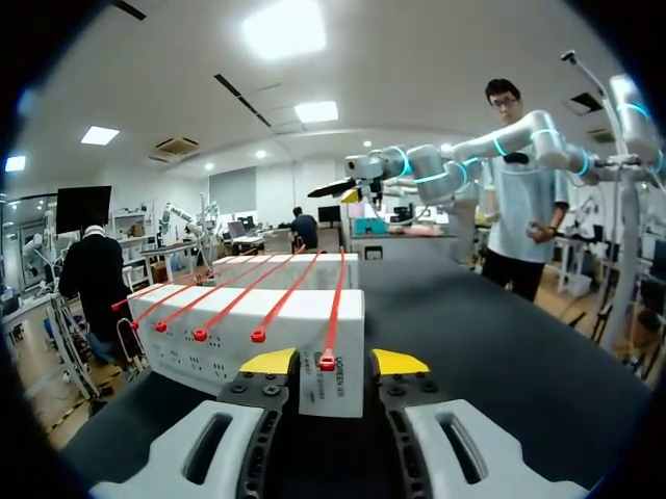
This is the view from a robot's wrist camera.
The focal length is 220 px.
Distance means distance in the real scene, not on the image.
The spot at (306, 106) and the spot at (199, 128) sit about 6 ft from each other.
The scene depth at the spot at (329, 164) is 15 ft.
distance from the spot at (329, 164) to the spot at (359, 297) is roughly 16 ft
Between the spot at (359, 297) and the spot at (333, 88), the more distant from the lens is the spot at (333, 88).
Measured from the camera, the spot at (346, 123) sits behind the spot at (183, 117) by 4 ft.
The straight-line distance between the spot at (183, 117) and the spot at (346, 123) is 9 ft.
